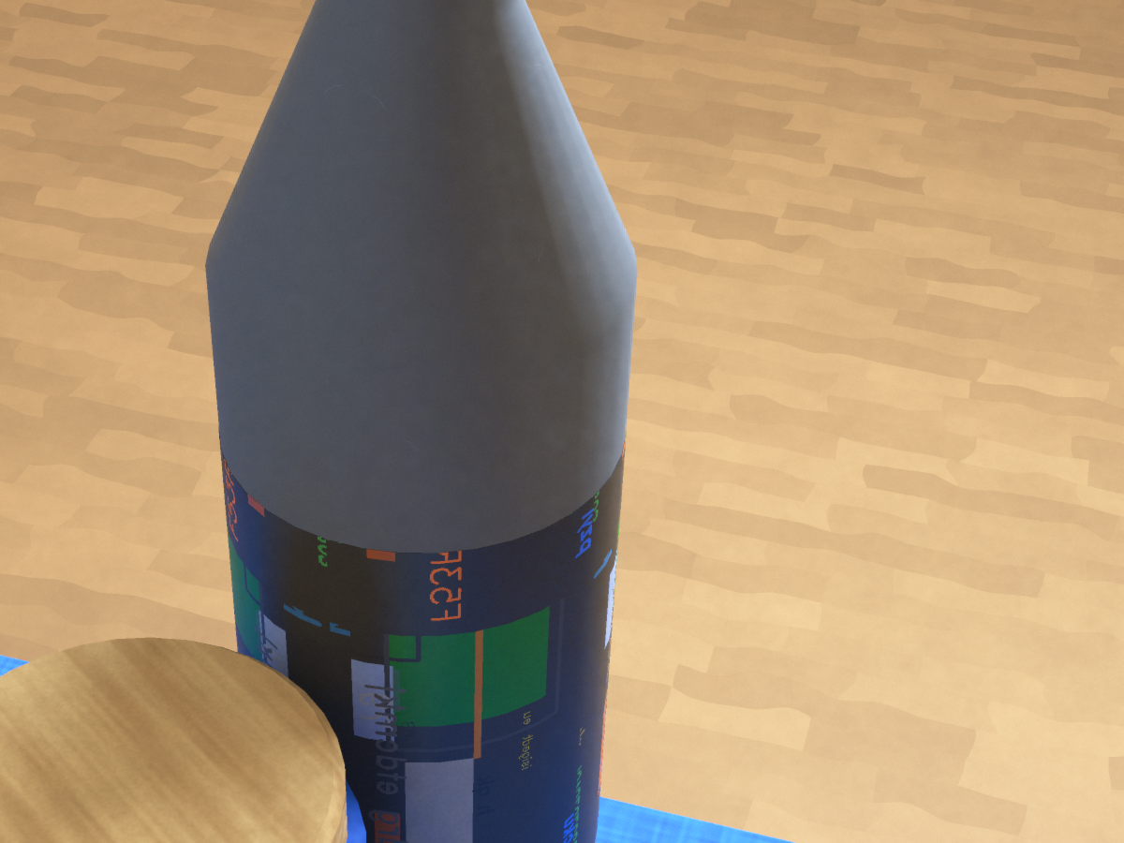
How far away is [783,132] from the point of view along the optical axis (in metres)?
2.40

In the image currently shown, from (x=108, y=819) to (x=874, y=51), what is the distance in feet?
7.79

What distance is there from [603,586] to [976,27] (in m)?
2.41

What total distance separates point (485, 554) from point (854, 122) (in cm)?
215.6

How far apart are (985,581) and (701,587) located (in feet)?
0.84

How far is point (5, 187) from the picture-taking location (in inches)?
87.65

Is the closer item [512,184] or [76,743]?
[512,184]

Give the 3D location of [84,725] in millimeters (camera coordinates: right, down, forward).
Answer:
(-84, 53, 345)

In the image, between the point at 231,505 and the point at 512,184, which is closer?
the point at 512,184

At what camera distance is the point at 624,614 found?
5.575 ft

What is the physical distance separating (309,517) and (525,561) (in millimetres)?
39

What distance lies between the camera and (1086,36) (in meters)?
2.64

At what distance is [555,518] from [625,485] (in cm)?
149.7

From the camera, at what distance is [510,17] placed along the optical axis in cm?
31.1

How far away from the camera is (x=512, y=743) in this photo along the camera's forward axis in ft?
1.23

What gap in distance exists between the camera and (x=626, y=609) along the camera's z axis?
170.5 cm

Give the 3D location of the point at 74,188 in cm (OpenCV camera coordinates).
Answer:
(-55.4, -26.5, 223.0)

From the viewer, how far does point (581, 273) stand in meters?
0.33

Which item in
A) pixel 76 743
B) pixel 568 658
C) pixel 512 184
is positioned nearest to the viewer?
pixel 512 184

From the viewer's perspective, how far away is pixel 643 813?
0.49 meters

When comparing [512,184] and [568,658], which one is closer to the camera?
[512,184]

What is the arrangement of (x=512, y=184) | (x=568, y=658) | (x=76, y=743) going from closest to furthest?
1. (x=512, y=184)
2. (x=76, y=743)
3. (x=568, y=658)

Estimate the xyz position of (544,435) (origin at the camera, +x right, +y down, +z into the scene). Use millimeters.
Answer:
(-3, 2, 332)
